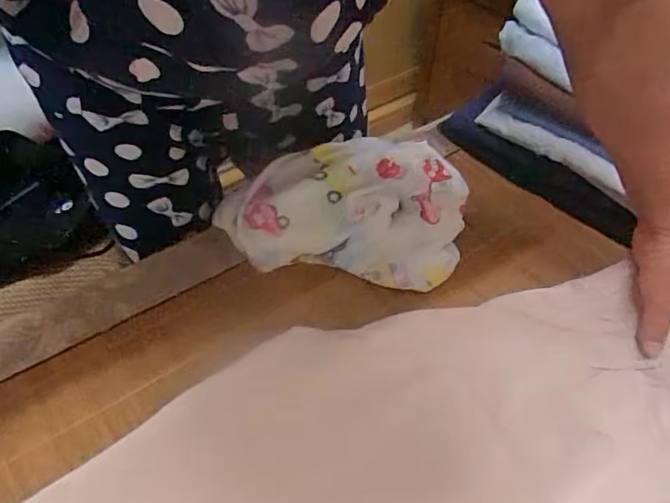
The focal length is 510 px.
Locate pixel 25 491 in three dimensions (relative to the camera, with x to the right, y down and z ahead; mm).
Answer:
(-257, 200, 426)

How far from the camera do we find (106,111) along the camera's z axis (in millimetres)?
505

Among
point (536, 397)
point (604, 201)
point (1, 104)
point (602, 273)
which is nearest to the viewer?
point (536, 397)

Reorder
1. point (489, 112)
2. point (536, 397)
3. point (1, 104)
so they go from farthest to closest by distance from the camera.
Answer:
point (1, 104)
point (489, 112)
point (536, 397)

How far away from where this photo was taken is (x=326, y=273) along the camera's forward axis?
0.55 meters

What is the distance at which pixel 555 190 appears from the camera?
2.092ft

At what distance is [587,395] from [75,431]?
0.47 m

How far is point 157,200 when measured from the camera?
0.59 m

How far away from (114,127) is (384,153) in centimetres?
28.4

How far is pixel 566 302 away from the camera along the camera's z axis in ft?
1.74

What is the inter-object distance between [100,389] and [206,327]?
112 millimetres

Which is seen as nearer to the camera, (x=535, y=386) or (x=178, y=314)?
(x=535, y=386)

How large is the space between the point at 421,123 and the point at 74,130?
45.8cm

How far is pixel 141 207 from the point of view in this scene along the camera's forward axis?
1.894 ft

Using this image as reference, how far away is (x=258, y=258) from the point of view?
0.55 metres

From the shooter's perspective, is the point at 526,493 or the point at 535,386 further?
the point at 535,386

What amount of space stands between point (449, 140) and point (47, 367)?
0.56 metres

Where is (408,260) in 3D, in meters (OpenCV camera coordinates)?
(0.079, 0.010, 0.551)

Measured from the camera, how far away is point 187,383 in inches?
19.50

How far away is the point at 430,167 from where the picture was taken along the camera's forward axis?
593 mm

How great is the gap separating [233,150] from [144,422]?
1.038 ft

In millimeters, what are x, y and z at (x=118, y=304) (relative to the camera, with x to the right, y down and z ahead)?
(-230, 56, 541)
